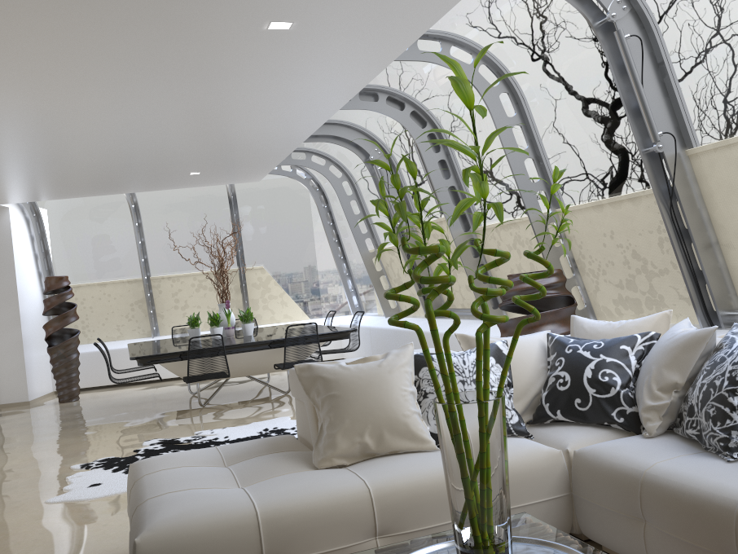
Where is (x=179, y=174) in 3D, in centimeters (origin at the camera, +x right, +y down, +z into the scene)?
(-244, -132, 935)

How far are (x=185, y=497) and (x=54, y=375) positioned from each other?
835 cm

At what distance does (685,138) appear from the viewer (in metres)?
4.67

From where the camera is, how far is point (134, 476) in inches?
141

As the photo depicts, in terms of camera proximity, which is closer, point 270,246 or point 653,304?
point 653,304

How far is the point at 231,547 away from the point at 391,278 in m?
7.88

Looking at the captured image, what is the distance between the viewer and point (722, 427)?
2.73 metres

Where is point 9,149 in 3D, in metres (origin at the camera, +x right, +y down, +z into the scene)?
(-3.45, -1.22, 6.99)

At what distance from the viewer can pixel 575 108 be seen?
556cm

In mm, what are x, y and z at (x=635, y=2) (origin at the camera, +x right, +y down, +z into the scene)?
(1692, -1738, 4554)

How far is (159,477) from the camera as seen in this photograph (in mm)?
3364

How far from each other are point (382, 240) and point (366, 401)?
23.5 feet

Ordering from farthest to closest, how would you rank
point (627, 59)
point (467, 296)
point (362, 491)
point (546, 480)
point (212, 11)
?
point (467, 296)
point (627, 59)
point (212, 11)
point (546, 480)
point (362, 491)

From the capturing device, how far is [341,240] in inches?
477

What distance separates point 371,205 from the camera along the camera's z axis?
403 inches

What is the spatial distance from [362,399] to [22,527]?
2595mm

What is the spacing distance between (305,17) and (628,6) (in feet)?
6.73

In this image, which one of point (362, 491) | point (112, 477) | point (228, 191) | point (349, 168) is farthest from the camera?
point (228, 191)

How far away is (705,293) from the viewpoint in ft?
15.7

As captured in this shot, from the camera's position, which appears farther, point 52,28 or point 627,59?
point 627,59

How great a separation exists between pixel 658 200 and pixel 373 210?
5.87m

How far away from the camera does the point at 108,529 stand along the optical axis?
168 inches

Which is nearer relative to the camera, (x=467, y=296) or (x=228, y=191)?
(x=467, y=296)
